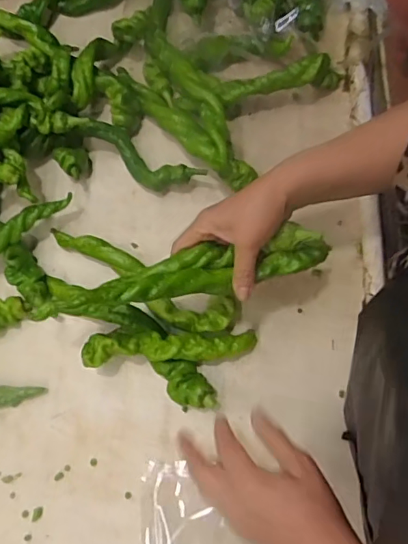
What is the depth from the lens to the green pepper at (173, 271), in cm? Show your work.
Edges: (50, 302), (328, 246)
Physical span across the line of sight ≈ 27.6 cm
Span in pixels = √((328 - 50)² + (302 - 246)²) = 284 px
Focal length ≈ 500 px
Distance from the camera = focal length × physical span / span in pixels = 500 × 27.6 / 284 = 48.6 cm
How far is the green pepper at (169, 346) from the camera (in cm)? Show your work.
Edges: (81, 350), (256, 343)
Physical span across the line of sight ≈ 20.3 cm
Span in pixels = √((256 - 81)² + (350 - 343)²) = 175 px
Distance from the camera = focal length × physical span / span in pixels = 500 × 20.3 / 175 = 58.0 cm
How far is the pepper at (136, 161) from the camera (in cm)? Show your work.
Edges: (67, 119), (190, 179)
Physical span across the line of sight ≈ 17.8 cm
Span in pixels = √((190 - 67)² + (179 - 119)²) = 137 px
Distance from the camera = focal length × physical span / span in pixels = 500 × 17.8 / 137 = 65.0 cm
